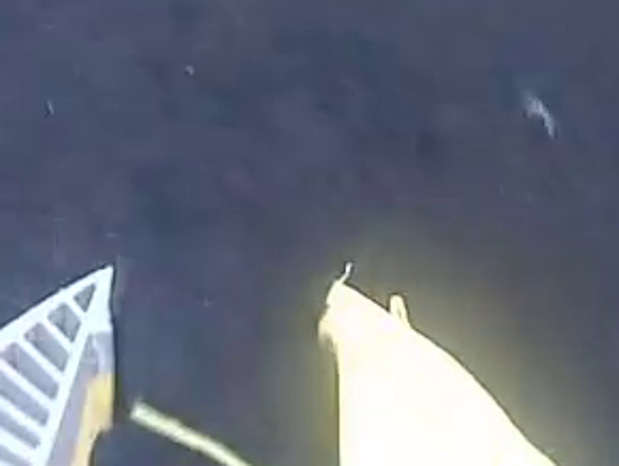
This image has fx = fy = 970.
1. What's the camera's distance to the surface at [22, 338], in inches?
approx. 4.5 in
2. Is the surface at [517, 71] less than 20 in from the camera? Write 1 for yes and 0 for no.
1
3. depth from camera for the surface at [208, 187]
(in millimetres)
approx. 205 mm
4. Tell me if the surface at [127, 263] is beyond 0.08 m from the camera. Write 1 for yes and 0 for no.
1
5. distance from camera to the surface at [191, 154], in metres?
approx. 0.206 m
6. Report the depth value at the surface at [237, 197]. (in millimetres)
approx. 207 mm
